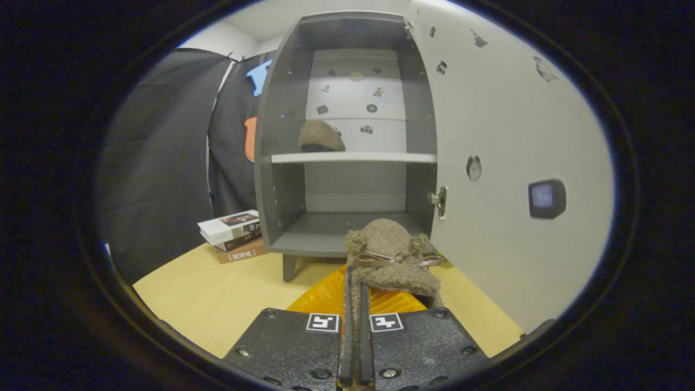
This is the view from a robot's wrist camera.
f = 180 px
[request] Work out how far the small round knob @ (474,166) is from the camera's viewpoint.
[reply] about 19.8 centimeters
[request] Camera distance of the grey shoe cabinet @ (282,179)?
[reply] about 40.7 centimeters
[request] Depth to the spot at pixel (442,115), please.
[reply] about 26.0 centimeters
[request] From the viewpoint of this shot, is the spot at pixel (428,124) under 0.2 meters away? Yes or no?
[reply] no
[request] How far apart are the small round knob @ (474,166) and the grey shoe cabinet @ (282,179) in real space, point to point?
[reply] about 40.2 centimeters
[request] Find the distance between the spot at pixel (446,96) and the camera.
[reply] about 22.9 centimeters
